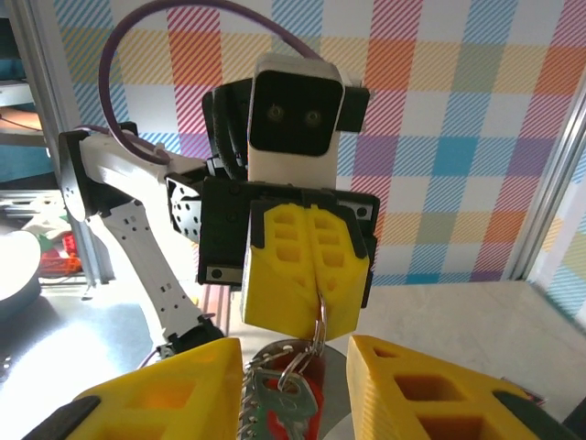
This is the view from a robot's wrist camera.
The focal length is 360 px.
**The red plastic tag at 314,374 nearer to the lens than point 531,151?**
Yes.

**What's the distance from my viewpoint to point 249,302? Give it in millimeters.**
144

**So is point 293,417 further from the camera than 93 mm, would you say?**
Yes.

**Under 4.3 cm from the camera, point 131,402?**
No.

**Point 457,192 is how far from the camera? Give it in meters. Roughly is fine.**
0.81

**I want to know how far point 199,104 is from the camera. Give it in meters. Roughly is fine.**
0.67

